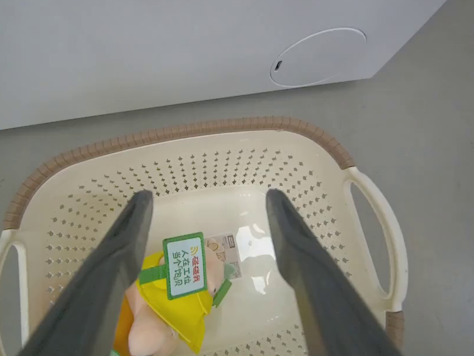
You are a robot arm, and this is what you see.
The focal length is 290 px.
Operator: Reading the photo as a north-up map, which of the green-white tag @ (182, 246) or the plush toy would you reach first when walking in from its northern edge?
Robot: the green-white tag
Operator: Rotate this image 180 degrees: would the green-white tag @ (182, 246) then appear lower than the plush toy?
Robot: yes
